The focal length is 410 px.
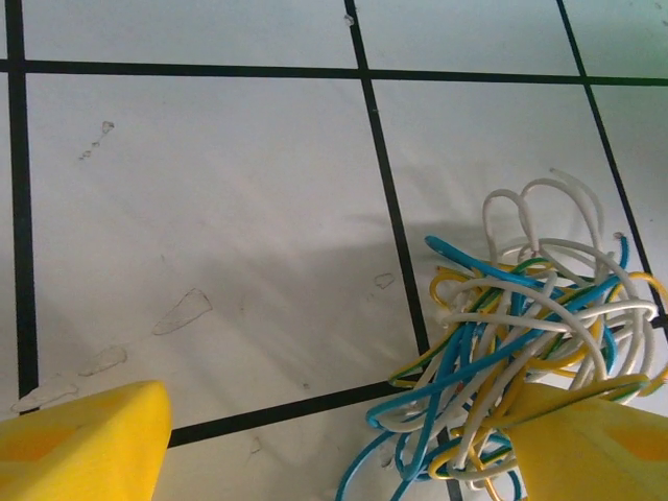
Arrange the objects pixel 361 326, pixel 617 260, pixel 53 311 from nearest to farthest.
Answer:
pixel 53 311
pixel 361 326
pixel 617 260

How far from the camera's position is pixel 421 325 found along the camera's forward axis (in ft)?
0.405

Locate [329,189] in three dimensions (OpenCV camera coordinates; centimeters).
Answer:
(-0.1, -1.9, 12.5)

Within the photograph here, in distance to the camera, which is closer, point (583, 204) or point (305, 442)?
point (305, 442)

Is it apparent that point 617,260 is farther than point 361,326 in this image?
Yes

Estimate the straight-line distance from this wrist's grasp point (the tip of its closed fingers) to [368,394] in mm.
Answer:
23

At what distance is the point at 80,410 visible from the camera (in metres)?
0.077

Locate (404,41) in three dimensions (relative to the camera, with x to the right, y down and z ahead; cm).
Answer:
(2.6, -7.6, 14.7)

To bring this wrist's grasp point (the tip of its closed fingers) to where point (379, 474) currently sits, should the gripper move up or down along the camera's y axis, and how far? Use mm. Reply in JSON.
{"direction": "down", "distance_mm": 25}

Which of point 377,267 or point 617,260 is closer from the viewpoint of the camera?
point 377,267

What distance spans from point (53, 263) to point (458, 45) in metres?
0.151

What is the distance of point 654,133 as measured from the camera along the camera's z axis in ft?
0.572

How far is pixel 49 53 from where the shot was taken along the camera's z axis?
11.1 cm

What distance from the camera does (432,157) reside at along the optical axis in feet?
0.455

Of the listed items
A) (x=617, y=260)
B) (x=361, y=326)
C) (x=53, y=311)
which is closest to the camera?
(x=53, y=311)

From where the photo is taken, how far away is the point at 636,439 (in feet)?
0.231

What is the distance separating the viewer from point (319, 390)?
0.363ft

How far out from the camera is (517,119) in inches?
6.04

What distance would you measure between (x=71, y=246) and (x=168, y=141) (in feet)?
0.123

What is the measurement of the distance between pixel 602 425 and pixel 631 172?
0.442 ft

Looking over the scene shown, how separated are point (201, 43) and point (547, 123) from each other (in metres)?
0.128

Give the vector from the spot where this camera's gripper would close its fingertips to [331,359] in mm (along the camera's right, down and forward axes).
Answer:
(-2, -5, 20)

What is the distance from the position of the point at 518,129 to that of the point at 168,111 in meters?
0.121

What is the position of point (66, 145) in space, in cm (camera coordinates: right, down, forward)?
(-6.9, -2.8, 10.7)

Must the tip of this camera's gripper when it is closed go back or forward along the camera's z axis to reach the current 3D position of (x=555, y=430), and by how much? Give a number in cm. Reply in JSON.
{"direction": "back", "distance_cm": 1.8}

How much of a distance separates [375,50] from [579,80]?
9.1cm

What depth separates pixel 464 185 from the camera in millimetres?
140
